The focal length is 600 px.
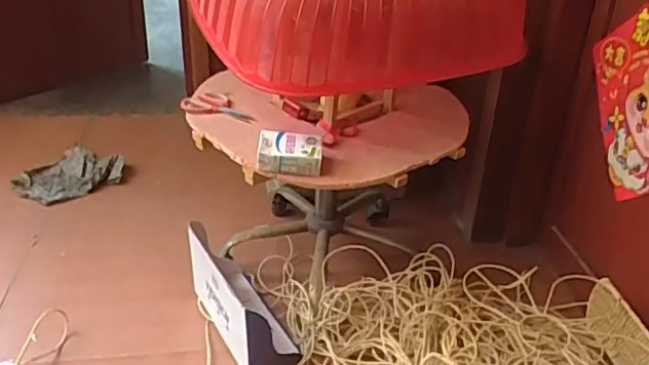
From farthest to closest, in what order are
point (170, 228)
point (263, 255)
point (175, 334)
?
1. point (170, 228)
2. point (263, 255)
3. point (175, 334)

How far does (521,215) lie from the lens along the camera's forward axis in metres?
1.425

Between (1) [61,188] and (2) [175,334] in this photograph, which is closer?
(2) [175,334]

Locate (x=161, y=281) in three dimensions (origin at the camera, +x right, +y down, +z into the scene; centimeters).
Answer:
(-36.9, 22.5, 135.6)

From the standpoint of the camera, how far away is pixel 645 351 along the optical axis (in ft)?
3.071

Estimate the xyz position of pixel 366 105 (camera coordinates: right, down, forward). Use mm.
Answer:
(80, -148, 1143)

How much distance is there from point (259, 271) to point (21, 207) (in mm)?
643

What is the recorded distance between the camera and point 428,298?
43.68 inches

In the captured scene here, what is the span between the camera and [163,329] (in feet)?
3.966

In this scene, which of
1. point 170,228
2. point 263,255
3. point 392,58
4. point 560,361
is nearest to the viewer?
point 392,58

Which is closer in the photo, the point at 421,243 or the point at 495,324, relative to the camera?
the point at 495,324

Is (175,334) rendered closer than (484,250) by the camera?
Yes

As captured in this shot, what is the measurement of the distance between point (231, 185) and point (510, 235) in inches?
28.32

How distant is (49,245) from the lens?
136.3cm

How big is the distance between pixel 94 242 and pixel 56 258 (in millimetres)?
98

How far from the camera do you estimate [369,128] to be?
110.0 cm

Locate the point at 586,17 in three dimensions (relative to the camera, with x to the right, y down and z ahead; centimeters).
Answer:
(48.6, -30.5, 110.6)

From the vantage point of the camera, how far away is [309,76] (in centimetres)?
95.8

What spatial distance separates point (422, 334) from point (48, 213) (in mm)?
937

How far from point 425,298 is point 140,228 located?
768mm

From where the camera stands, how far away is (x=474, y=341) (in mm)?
1070

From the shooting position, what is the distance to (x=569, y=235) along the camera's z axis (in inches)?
61.17

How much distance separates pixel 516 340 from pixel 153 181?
1.041 m
